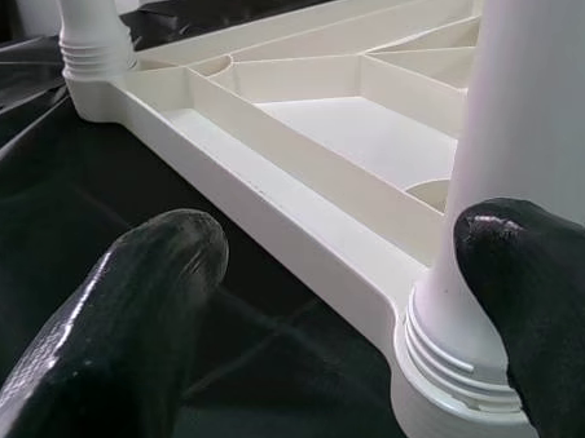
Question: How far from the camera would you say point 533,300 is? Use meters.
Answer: ~0.075 meters

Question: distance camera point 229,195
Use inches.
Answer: ~8.8 inches

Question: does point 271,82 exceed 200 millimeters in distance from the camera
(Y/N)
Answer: Y

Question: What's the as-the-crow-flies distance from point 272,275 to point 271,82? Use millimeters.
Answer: ~163 millimeters

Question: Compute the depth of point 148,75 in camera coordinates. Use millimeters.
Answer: ~313 millimeters

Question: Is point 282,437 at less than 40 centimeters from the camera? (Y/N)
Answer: Y

